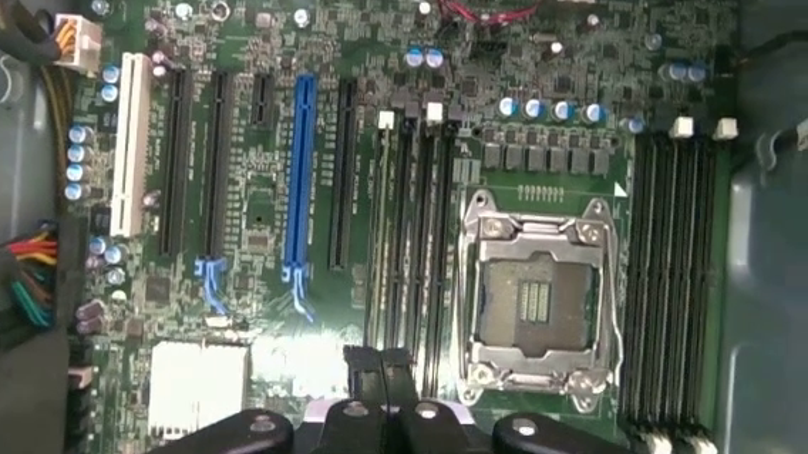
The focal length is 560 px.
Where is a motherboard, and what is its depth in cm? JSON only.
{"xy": [316, 172], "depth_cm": 27.3}
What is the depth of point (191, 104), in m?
0.274
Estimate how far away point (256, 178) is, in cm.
27.4
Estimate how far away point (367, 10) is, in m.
0.274
